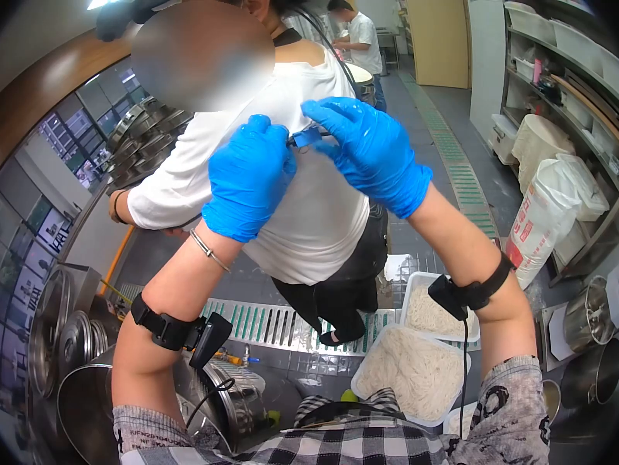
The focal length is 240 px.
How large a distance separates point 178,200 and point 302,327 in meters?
1.308

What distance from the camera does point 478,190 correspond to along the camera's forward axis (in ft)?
5.366

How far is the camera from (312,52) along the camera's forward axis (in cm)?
28.1

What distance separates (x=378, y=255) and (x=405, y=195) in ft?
1.211

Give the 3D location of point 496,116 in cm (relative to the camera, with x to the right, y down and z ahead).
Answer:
(164.0, -100.2, 140.4)

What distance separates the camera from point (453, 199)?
1.749 m

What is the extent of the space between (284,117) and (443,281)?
0.920 ft

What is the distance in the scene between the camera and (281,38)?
0.268 m

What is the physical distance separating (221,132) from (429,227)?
24.1 cm

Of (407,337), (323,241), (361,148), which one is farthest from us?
(407,337)

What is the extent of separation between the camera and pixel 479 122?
1.798 meters

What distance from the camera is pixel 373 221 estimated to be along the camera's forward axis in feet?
1.747

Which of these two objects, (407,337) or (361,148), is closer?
(361,148)

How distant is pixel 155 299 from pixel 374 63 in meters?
2.372

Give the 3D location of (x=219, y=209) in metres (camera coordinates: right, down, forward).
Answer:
(-0.083, -0.021, 0.210)

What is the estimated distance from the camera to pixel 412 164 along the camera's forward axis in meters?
0.219

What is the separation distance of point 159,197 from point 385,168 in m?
0.292

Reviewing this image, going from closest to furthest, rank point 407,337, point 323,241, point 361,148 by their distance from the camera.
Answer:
point 361,148 → point 323,241 → point 407,337

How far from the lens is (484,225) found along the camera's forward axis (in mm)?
1476

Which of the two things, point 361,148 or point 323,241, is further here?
point 323,241

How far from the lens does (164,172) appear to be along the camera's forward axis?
28.6cm

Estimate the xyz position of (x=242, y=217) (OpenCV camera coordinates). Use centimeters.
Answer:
(-6.1, -1.3, 21.0)
